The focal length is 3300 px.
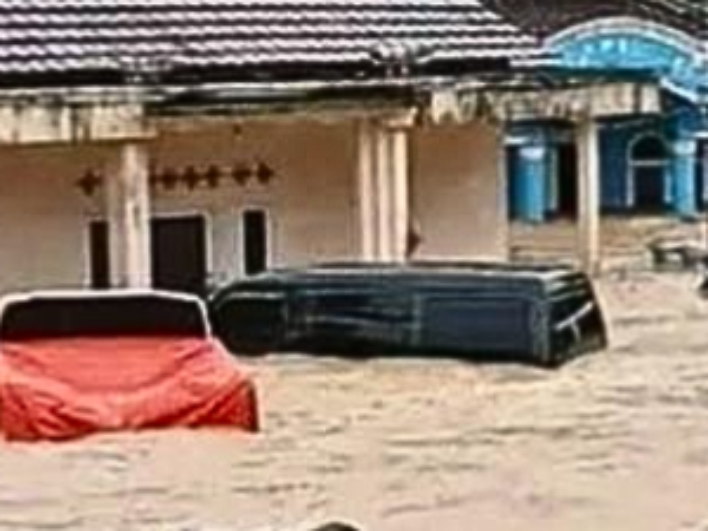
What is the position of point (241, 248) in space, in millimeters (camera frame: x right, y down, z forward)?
(-1203, -177, 35427)

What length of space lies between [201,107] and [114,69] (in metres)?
0.99

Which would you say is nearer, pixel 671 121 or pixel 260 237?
pixel 260 237

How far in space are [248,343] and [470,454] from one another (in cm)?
645

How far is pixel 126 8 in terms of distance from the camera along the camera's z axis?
35335mm

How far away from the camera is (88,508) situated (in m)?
21.1

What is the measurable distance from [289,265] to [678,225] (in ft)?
36.2

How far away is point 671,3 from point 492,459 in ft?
84.4

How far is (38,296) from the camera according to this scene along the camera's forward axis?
88.4 feet

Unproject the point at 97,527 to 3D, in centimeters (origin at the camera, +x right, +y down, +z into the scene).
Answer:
(-157, 161, 2028)

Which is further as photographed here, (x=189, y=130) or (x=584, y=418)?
(x=189, y=130)

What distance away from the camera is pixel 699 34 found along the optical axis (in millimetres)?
46931

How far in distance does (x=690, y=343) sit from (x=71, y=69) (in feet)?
23.3

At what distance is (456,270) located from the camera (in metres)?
29.3

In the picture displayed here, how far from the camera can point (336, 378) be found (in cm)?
2782

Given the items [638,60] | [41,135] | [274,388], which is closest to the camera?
[274,388]

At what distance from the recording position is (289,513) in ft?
68.1

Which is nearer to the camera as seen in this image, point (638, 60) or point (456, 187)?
point (456, 187)

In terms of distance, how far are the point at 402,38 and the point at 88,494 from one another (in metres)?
15.5

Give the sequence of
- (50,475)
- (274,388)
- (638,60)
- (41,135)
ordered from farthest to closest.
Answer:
1. (638,60)
2. (41,135)
3. (274,388)
4. (50,475)

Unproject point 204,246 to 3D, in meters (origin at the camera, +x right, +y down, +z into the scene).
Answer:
(-1.59, -0.20, 35.16)

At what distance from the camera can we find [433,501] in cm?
2132

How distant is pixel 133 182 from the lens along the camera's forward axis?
32704mm
